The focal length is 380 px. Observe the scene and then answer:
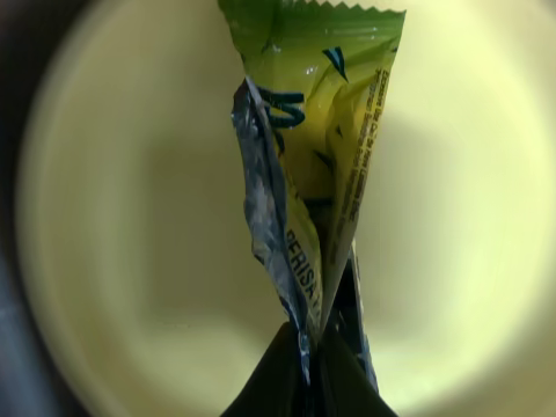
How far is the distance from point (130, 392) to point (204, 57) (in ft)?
0.402

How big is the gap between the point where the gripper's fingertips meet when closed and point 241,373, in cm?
5.0

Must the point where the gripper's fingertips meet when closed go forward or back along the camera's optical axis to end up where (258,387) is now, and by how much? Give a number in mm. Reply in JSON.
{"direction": "back", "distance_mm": 31}

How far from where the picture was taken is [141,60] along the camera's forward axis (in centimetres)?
13.9

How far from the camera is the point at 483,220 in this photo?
5.18 inches

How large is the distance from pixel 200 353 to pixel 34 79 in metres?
0.118

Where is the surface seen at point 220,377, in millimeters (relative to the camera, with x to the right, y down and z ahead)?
(-20, 60, 135)

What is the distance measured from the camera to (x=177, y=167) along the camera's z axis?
141mm

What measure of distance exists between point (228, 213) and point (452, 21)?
103 mm

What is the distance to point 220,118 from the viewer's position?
5.54 inches

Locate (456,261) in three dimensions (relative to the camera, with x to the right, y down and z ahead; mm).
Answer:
(65, 19, 132)

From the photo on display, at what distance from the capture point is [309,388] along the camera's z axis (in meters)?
0.063

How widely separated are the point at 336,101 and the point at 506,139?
0.074m

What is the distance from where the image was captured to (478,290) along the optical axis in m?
0.130

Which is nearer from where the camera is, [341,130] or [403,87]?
[341,130]

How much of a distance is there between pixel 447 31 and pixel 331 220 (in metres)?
0.084

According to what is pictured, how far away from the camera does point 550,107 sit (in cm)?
12.3

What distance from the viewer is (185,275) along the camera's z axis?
139mm

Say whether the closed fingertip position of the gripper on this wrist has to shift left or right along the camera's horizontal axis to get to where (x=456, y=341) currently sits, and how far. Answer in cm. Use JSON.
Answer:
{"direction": "right", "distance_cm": 5.8}

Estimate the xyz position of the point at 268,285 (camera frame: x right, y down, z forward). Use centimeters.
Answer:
(-0.3, 2.8, 13.8)

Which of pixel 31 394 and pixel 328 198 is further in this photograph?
pixel 31 394

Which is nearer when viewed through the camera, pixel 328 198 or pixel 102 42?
pixel 328 198

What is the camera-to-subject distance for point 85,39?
142mm

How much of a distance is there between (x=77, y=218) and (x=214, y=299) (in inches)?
2.26

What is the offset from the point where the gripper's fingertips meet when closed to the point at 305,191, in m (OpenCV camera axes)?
(0.001, -0.038, 0.002)
